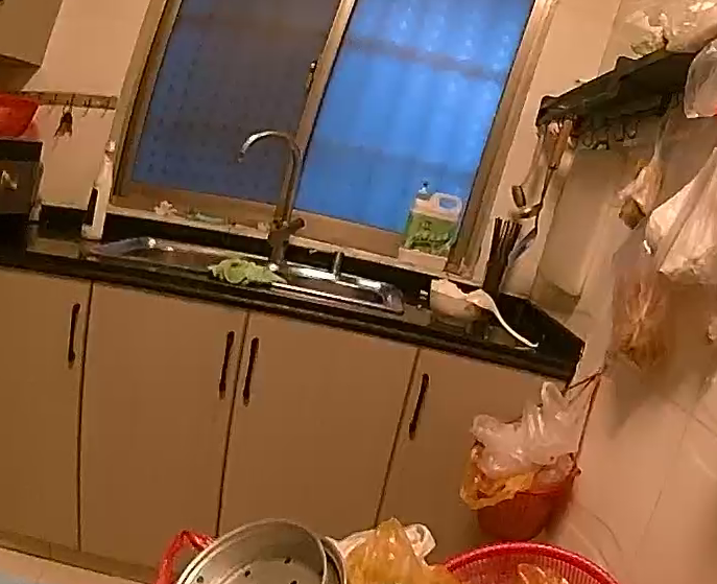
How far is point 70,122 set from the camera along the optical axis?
182.7 cm

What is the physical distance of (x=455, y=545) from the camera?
140.8cm

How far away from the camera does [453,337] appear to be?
133.9cm

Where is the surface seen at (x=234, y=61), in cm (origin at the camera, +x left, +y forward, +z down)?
(41.4, 193.5, -74.6)

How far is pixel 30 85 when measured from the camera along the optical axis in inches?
71.56

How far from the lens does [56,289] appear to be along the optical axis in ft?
4.401

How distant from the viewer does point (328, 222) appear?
1972 millimetres

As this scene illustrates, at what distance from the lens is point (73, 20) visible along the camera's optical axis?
179.6 centimetres

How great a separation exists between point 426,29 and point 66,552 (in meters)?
1.801

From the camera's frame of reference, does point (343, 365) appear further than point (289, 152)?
No

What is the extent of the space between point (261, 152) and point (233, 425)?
93.4 cm

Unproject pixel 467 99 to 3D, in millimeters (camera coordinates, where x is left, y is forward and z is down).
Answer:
(-310, 1948, -616)

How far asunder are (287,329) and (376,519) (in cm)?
48.6

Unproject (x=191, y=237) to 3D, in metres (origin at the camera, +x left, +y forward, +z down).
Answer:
(0.492, 1.852, -0.176)

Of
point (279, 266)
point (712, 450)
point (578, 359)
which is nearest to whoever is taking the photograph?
point (712, 450)

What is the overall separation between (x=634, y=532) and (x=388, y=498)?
0.645 metres

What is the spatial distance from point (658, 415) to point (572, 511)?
0.323 m

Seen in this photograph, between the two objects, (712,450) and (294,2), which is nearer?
(712,450)

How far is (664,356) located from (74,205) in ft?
5.573

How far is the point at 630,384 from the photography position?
1.043 metres

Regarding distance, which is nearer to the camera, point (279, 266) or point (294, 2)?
point (279, 266)

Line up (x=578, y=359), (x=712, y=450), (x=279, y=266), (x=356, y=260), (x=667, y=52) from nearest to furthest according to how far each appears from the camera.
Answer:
(x=712, y=450), (x=667, y=52), (x=578, y=359), (x=279, y=266), (x=356, y=260)

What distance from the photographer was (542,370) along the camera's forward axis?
4.351 feet
